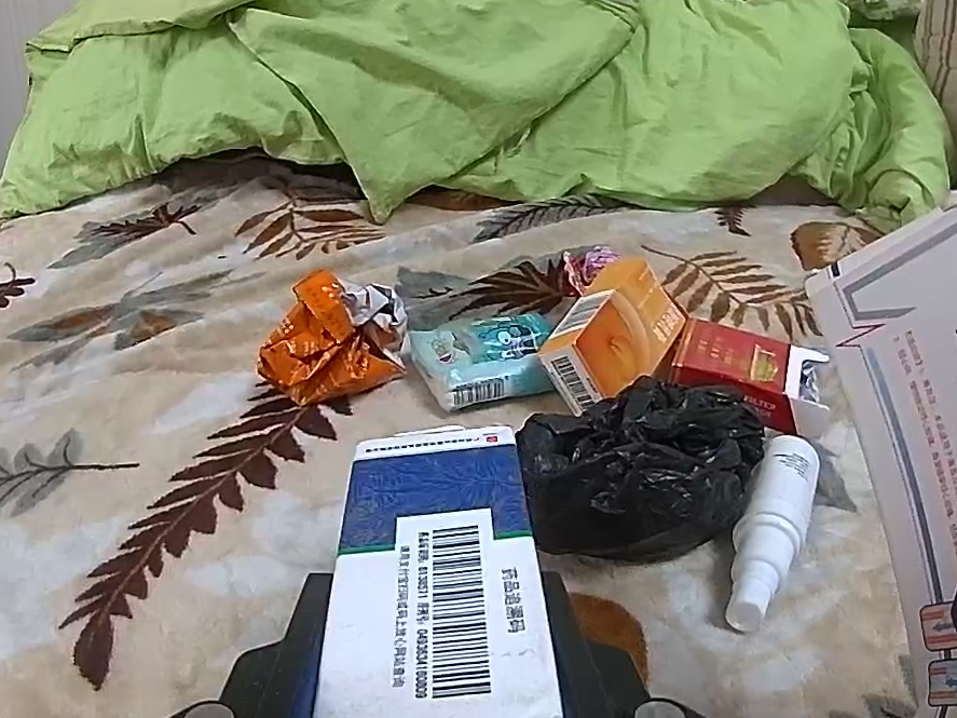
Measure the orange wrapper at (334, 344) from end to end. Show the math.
Actual span ≈ 5.9 cm
Endpoints: (319, 402), (351, 285)
Span in the image = √((351 - 319)² + (402 - 285)²) = 121 px
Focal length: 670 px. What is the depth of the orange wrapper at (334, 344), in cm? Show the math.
Depth = focal length · actual span / span in the image = 670 · 5.9 / 121 = 32.7 cm
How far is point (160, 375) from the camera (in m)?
0.350
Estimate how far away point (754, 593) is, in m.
0.208
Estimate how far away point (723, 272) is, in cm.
46.5
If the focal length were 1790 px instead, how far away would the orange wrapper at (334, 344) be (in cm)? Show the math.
Depth = focal length · actual span / span in the image = 1790 · 5.9 / 121 = 87.3 cm
